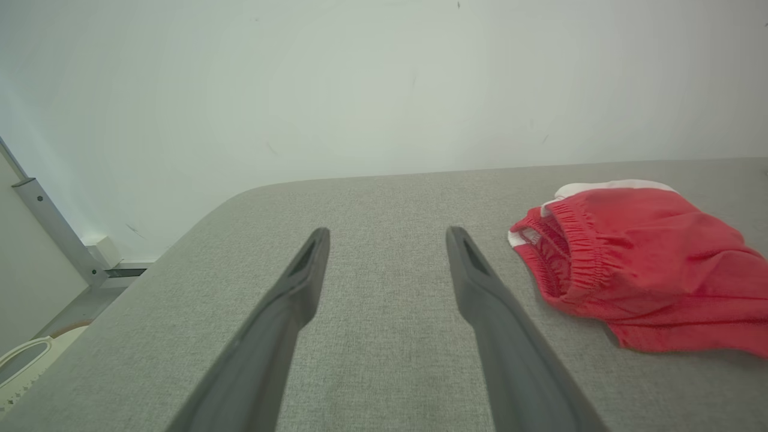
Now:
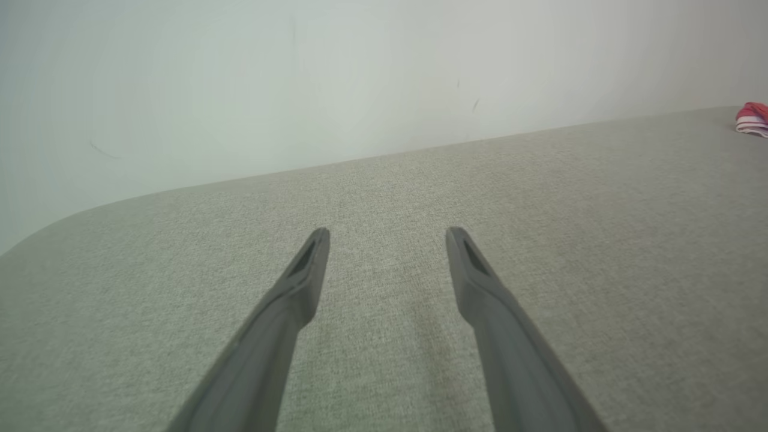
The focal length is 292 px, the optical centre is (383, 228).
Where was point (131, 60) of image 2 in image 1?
[303, 92]
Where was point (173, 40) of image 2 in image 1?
[332, 81]
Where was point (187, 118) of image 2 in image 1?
[329, 133]
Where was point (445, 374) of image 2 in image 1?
[501, 268]
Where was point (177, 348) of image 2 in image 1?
[361, 246]
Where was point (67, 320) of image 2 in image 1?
[293, 232]
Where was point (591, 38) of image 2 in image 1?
[654, 89]
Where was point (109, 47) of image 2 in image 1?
[291, 83]
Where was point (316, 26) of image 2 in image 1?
[429, 76]
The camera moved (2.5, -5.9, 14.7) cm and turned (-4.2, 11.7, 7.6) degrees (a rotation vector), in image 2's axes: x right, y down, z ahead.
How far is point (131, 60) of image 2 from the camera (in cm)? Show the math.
In image 1: (303, 92)
Lens distortion: too large to triangulate
Depth by eye: about 37.3 cm
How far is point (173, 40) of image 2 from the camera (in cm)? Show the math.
In image 1: (332, 81)
Lens distortion: too large to triangulate
Depth by eye: about 37.1 cm
